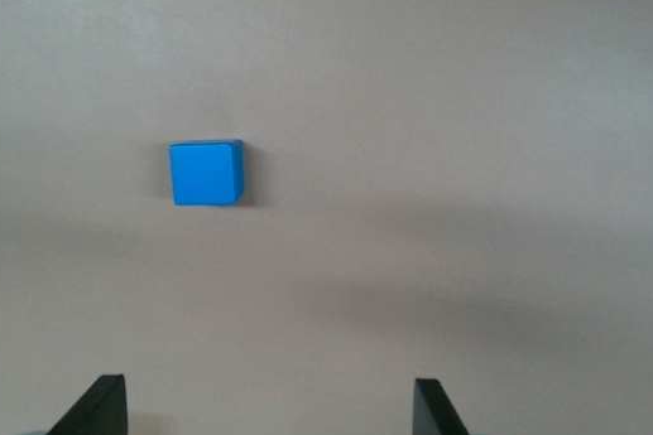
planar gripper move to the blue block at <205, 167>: Left 6.7 cm, then up 6.9 cm.
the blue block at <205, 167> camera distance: 38.2 cm.
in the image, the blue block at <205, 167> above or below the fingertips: Above.
